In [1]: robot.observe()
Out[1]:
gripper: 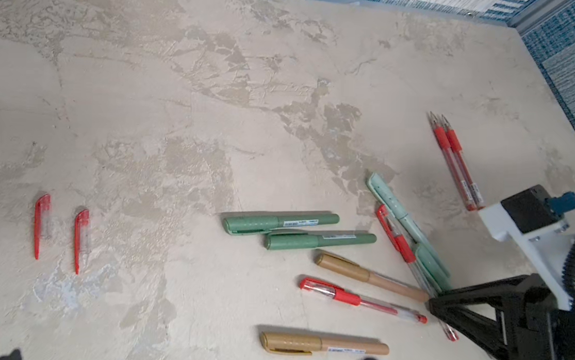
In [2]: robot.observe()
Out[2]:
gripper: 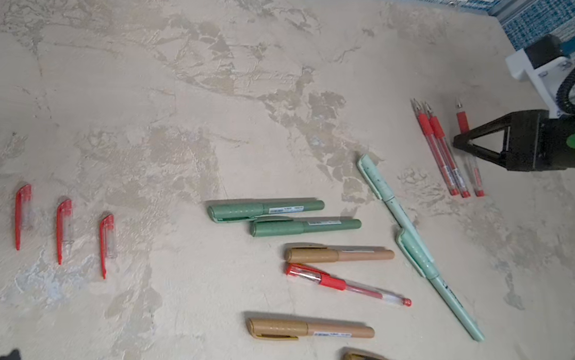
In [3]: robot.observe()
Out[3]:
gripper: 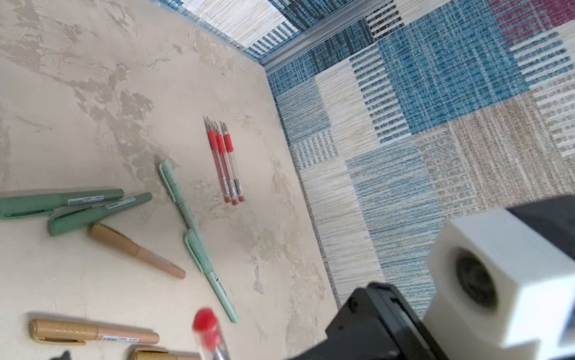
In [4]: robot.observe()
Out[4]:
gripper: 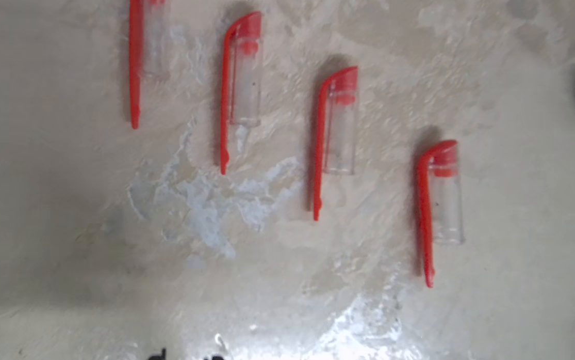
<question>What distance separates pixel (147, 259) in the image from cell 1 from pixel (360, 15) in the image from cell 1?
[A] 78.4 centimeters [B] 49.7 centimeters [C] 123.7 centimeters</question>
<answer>B</answer>
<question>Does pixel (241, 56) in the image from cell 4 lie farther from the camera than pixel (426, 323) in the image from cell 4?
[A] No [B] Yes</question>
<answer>A</answer>
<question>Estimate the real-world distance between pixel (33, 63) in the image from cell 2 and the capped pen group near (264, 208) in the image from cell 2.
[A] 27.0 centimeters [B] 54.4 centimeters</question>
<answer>A</answer>
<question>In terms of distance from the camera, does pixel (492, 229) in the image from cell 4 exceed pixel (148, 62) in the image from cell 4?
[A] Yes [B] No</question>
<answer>A</answer>
